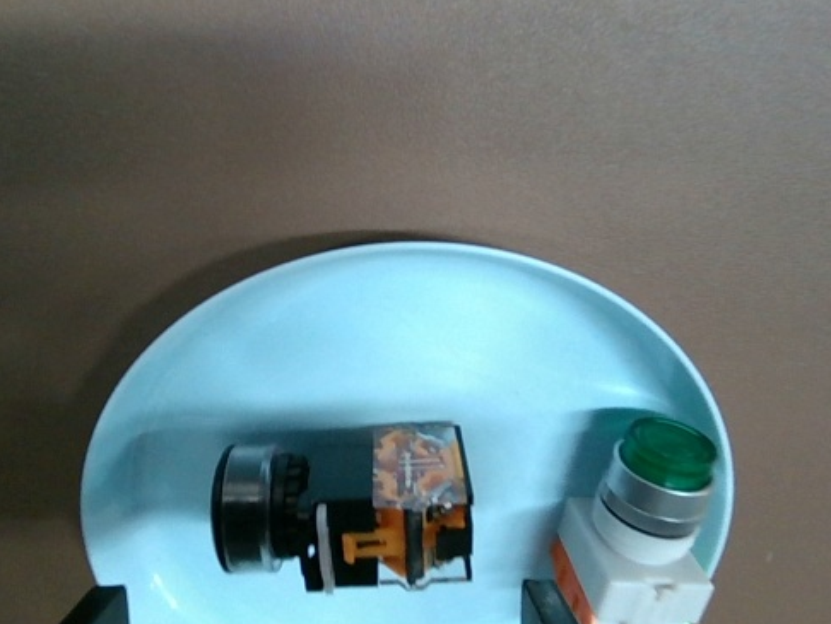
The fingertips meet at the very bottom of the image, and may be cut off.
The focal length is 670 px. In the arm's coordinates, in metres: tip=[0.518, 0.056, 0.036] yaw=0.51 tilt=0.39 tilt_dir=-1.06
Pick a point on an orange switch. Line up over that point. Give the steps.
Orange switch: pixel (347, 505)
Where the gripper would land: (330, 583)
Gap right in the picture: about 0.005 m
Gap up in the picture: about 0.021 m
Picture right, in the arm's axes = (cos(yaw), sin(yaw)) = (cos(0.51), sin(0.51)) = (0.873, 0.488)
Picture up, in the arm's axes = (-sin(yaw), cos(yaw)) = (-0.488, 0.873)
Move = gap right * picture right + gap up * picture up = 0.005 * (0.873, 0.488) + 0.021 * (-0.488, 0.873) = (-0.006, 0.021) m
Goal = tip + move = (0.518, 0.056) + (-0.006, 0.021) = (0.512, 0.077) m
Length of the move = sqrt((-0.006)^2 + 0.021^2) = 0.022 m
Already lined up (within 0.02 m)? 0.022 >= 0.02, so no
